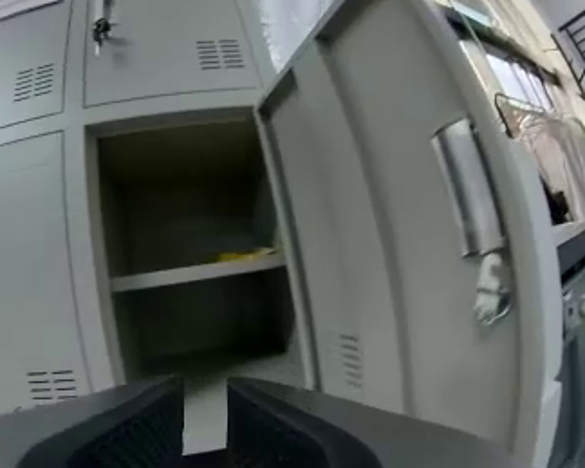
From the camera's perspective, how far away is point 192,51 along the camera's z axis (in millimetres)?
358

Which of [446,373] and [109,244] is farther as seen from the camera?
[109,244]

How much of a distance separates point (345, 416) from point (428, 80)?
219 mm

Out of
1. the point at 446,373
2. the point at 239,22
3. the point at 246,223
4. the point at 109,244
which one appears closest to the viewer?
the point at 446,373

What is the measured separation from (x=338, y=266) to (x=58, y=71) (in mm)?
485

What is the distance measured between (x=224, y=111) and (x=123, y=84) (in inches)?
6.10

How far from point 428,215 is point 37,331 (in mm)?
429

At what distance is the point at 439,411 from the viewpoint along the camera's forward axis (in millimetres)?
210

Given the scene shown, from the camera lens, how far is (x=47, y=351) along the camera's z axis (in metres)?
0.226

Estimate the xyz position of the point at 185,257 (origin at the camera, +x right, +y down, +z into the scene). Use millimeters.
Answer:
(-267, 60, 645)

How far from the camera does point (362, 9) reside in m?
0.212

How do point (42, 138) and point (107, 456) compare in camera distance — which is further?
point (42, 138)

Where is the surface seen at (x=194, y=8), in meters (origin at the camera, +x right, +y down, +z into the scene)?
(-0.145, -0.397, 0.374)

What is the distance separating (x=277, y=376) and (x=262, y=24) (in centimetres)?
62.5

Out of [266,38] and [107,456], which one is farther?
[266,38]

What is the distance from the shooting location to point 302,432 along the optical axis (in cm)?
6.7

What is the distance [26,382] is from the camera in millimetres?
206

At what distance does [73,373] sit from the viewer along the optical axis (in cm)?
23.4

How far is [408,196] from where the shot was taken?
225 mm

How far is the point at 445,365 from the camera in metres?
0.208

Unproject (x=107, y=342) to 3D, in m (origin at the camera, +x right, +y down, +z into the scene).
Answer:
(-0.213, 0.132, 0.259)

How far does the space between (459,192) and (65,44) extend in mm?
547

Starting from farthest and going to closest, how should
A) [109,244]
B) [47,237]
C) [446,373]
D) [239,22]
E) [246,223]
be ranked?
[246,223] > [239,22] > [109,244] > [47,237] > [446,373]
